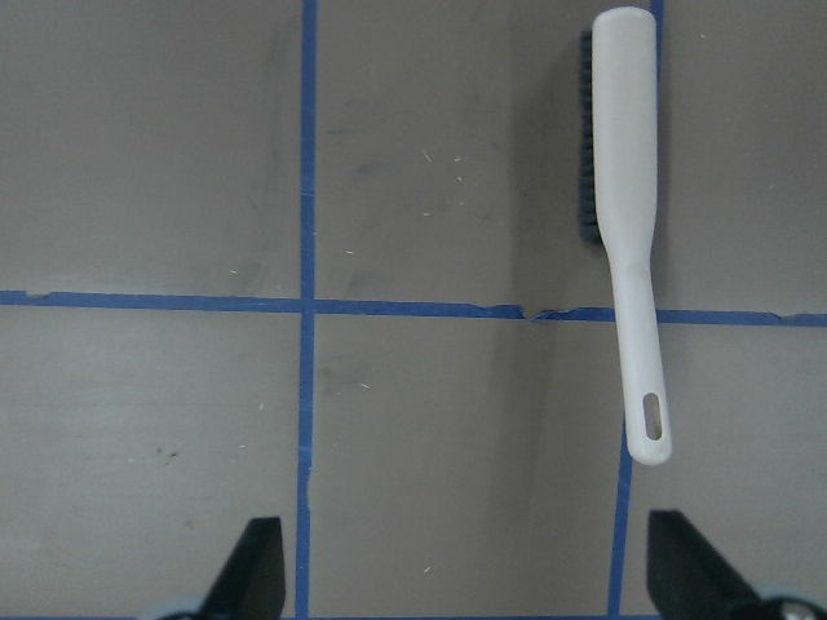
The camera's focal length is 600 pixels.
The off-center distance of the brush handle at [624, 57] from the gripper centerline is 11.1 centimetres right.
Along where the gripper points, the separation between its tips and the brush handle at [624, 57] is 22.1 centimetres.
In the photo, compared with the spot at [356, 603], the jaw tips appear higher.
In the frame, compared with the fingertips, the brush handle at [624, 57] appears higher.
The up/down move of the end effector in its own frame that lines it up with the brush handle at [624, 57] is 18.9 centimetres up.
